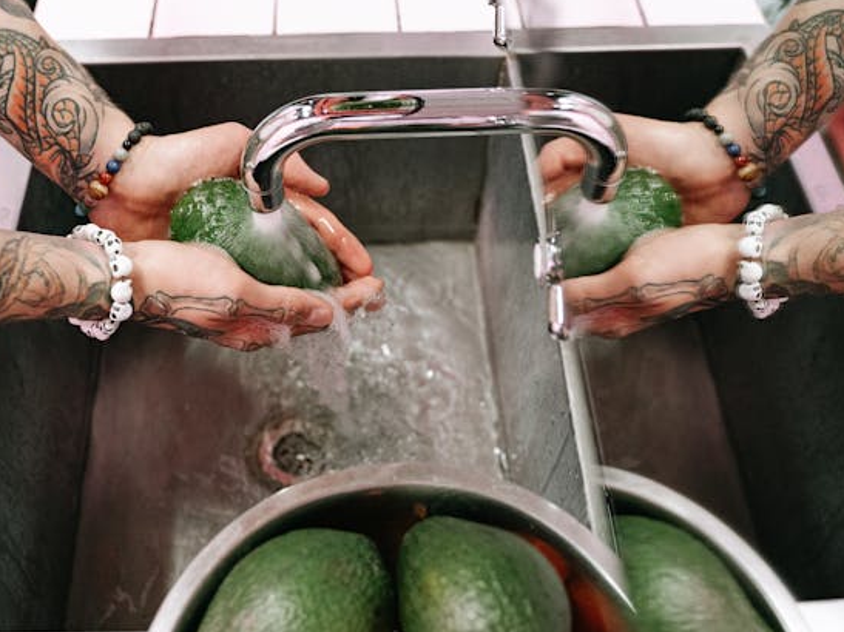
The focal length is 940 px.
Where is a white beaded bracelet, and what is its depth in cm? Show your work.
Position in the image: (114, 289)
Edges: (104, 228), (111, 333)
Apparent span = √((111 - 104)² + (333 - 228)²) = 105 px
Real span ≈ 6.7 cm
Distance = focal length · real span / apparent span = 940 · 6.7 / 105 = 60.0 cm
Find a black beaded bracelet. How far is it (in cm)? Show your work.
Position in the image: (110, 170)
Edges: (77, 213), (147, 122)
Apparent span = √((147 - 77)² + (213 - 122)²) = 115 px
Real span ≈ 8.3 cm
Distance = focal length · real span / apparent span = 940 · 8.3 / 115 = 67.8 cm
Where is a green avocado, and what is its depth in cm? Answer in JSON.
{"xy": [480, 608], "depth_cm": 40.1}
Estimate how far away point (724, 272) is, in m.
0.56
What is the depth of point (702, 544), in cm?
39.5
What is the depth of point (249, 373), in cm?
78.5
